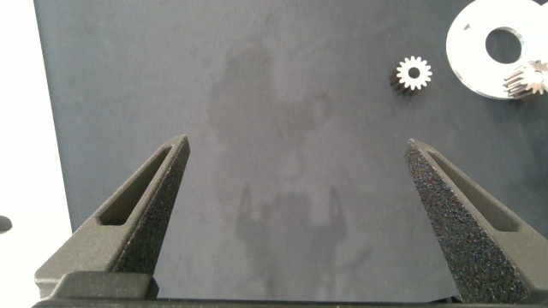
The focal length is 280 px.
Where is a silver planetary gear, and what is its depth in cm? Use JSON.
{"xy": [526, 84], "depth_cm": 32.2}
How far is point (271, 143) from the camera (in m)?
0.358
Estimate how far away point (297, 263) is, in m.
0.342
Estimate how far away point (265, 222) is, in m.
0.349
